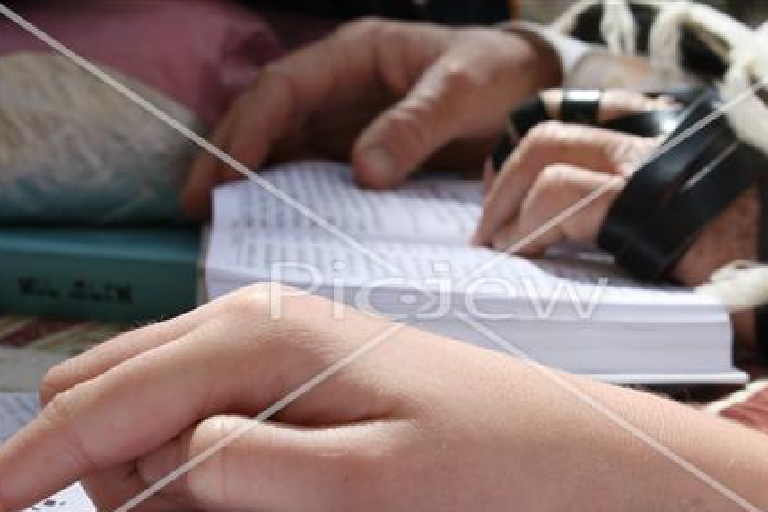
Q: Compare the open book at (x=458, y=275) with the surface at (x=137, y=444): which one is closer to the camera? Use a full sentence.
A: Comparing the open book at (x=458, y=275) with the surface at (x=137, y=444), the nearer to the camera is the surface at (x=137, y=444).
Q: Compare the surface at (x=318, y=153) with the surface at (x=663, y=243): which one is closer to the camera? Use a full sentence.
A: Comparing the surface at (x=318, y=153) with the surface at (x=663, y=243), the nearer to the camera is the surface at (x=663, y=243).
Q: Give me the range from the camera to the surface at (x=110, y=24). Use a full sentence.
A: Relative to the camera, the surface at (x=110, y=24) sits at a depth of 104.2 cm.
